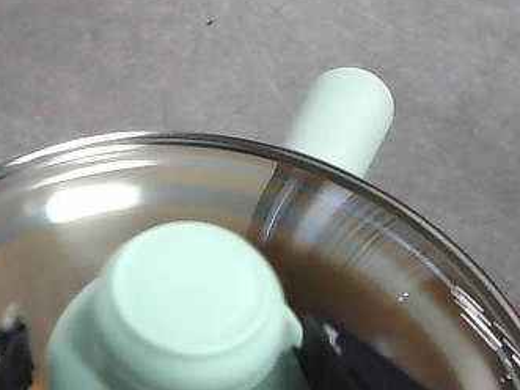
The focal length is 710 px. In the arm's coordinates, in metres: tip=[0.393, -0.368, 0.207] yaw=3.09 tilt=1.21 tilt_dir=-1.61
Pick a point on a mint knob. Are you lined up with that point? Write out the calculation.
Mint knob: pixel (181, 340)
Where the gripper would land if it went straight down: (174, 338)
Error right in the picture: about 0.002 m
Error up in the picture: about -0.010 m
Picture right, in the arm's axes = (cos(yaw), sin(yaw)) = (cos(3.09), sin(3.09)) = (-0.999, 0.052)
Picture up, in the arm's axes = (-sin(yaw), cos(yaw)) = (-0.052, -0.999)
Move = error right * picture right + error up * picture up = 0.002 * (-0.999, 0.052) + (-0.010) * (-0.052, -0.999) = (-0.001, 0.010) m
Goal = tip + move = (0.393, -0.368) + (-0.001, 0.010) = (0.392, -0.358) m
Distance to move = sqrt((-0.001)^2 + 0.010^2) = 0.010 m
Lined up (within 0.02 m)? 0.010 < 0.02, so yes
